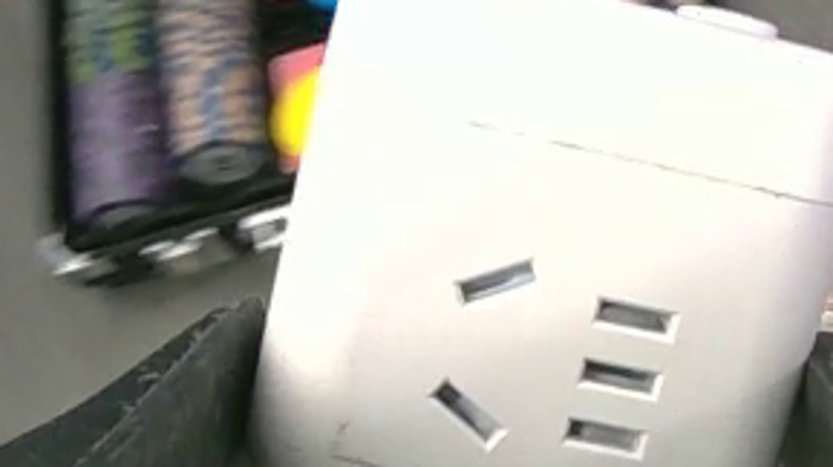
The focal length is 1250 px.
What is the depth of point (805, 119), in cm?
12.3
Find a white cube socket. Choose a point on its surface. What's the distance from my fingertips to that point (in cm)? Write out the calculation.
Where the fingertips would meet: at (525, 347), depth ≈ 14.9 cm
White cube socket: at (575, 200), depth ≈ 12.2 cm
Ahead = object depth - fingertip depth = 12.2 - 14.9 = -2.7 cm
Right of the fingertips ≈ 0.5 cm
Down from the fingertips ≈ -1.7 cm
Distance = √(ahead² + right² + down²) = √((-2.7)² + 0.5² + (-1.7)²) = 3.2 cm
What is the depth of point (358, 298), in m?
0.123
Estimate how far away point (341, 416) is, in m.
0.125
